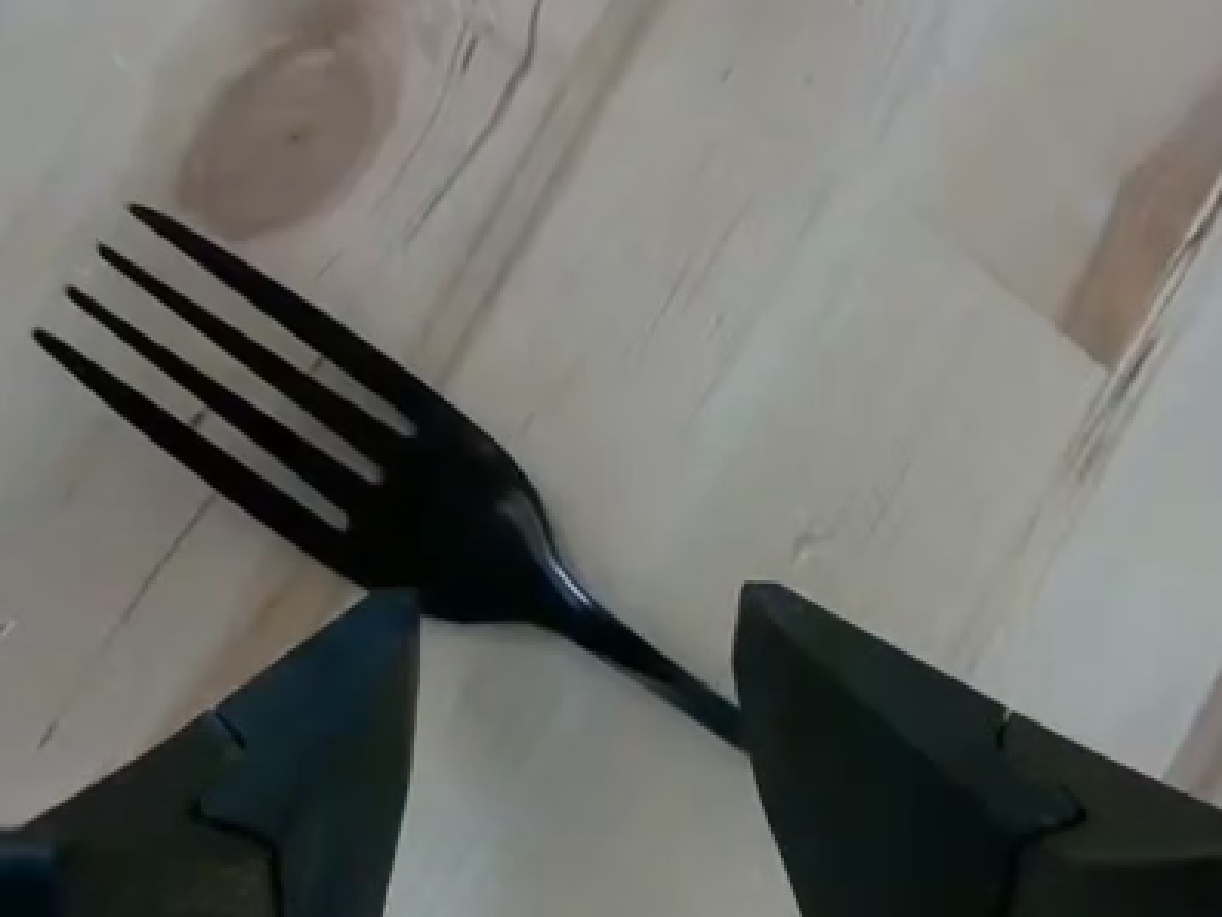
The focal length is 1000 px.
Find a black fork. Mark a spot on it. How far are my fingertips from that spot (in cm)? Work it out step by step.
Where the fingertips would meet: pixel (593, 634), depth ≈ 11.0 cm
Black fork: pixel (442, 532), depth ≈ 11.7 cm
Ahead = object depth - fingertip depth = 11.7 - 11.0 = 0.7 cm
Right of the fingertips ≈ -1.7 cm
Down from the fingertips ≈ -1.1 cm
Total distance = sqrt(ahead^2 + right^2 + down^2) = sqrt(0.7^2 + (-1.7)^2 + (-1.1)^2) = 2.1 cm
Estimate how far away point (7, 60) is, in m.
0.104
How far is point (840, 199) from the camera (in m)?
0.128
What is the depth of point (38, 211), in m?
0.105
